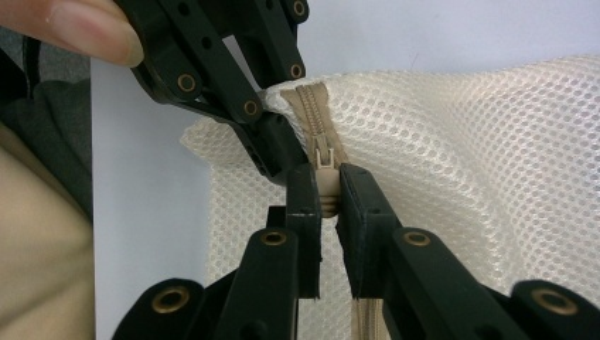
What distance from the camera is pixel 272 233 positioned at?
7.0 centimetres

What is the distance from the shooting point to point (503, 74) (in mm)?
164

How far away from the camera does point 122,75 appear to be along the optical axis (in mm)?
172

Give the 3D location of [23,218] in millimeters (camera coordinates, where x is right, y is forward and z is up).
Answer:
(-172, 191, -31)

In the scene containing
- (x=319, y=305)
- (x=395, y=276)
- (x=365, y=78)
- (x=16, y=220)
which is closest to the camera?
(x=395, y=276)

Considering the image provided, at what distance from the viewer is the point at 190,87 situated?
103 mm

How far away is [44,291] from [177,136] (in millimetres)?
127

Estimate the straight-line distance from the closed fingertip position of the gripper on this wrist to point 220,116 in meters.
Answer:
0.046

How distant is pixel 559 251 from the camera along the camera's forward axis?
0.476 ft

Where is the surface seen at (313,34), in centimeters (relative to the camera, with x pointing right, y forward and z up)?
(0.8, 18.0, 7.9)

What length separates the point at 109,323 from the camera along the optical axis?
14.1 centimetres

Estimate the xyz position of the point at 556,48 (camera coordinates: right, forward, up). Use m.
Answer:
(0.154, 0.183, 0.072)

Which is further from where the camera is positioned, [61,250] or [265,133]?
[61,250]

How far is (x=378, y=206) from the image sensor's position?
73 millimetres

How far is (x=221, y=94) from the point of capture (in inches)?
4.18

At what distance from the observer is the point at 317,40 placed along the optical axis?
0.179 metres

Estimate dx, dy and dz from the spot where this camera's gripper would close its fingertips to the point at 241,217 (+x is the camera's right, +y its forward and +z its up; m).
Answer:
(-0.037, 0.038, -0.017)

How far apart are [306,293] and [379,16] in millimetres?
173

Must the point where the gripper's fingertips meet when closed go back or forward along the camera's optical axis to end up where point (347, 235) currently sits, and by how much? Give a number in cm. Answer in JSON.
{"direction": "back", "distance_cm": 2.8}

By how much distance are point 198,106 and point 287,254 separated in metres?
0.072

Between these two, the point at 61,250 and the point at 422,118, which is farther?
the point at 61,250

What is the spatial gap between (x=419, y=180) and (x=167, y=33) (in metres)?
0.093

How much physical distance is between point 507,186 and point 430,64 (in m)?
0.078

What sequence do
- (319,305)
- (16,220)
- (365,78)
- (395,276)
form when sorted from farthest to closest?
(16,220) → (319,305) → (365,78) → (395,276)

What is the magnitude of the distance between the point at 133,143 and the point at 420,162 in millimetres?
141

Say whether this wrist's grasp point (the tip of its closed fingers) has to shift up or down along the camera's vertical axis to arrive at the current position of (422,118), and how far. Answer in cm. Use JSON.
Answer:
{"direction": "up", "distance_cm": 2.4}
